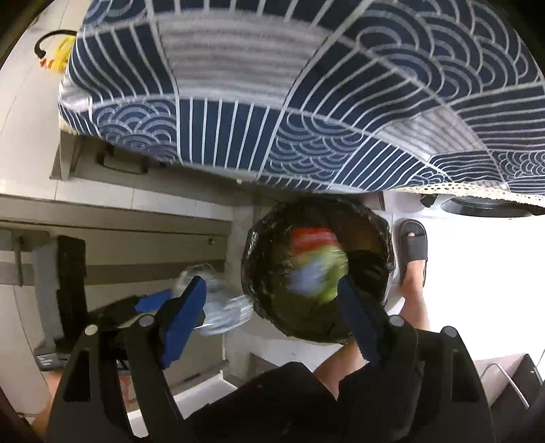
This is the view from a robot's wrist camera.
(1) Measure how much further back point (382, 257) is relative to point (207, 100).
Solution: 168 mm
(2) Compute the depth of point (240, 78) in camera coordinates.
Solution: 96 mm
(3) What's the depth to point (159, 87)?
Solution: 98 mm
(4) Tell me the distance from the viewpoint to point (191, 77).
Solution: 91 mm
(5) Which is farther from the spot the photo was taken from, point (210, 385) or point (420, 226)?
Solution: point (210, 385)
